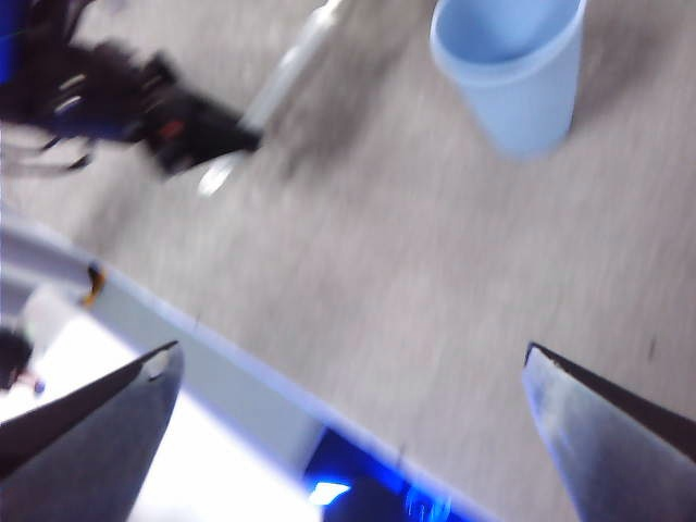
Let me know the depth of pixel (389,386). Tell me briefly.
Pixel (389,386) appears at a camera distance of 0.344 m.
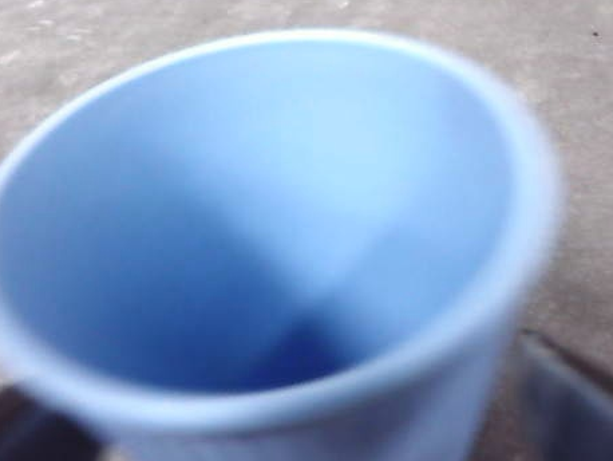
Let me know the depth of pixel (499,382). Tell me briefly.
Pixel (499,382) appears at a camera distance of 0.175 m.
